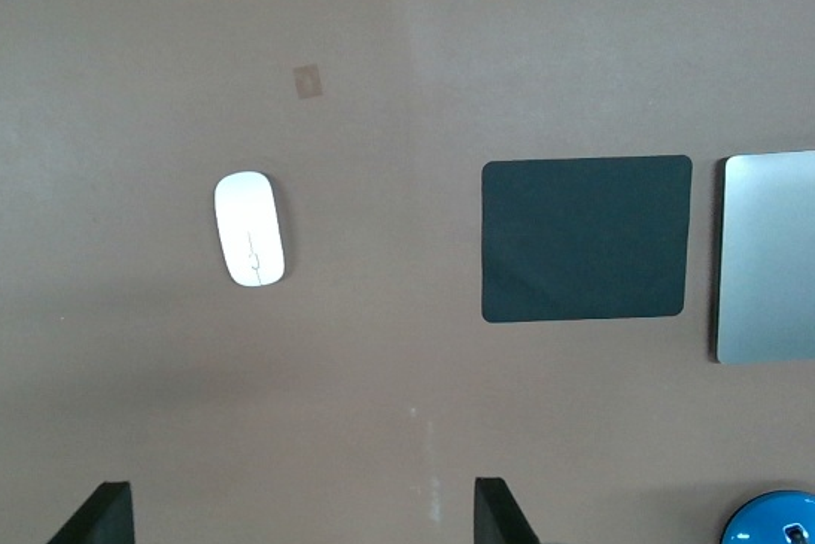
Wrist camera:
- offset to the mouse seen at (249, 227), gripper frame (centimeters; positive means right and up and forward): (-8.2, 7.0, 41.4)
